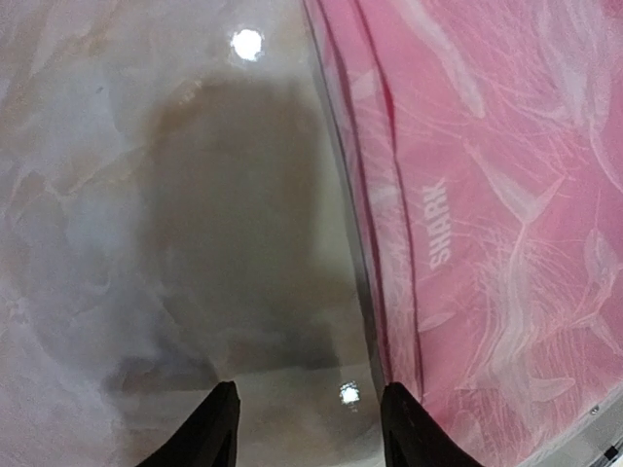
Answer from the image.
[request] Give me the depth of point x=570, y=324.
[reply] About 12.5 cm
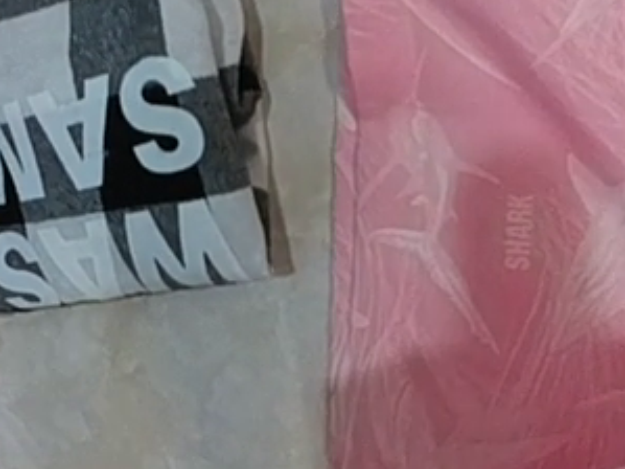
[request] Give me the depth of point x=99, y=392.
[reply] About 28.5 cm
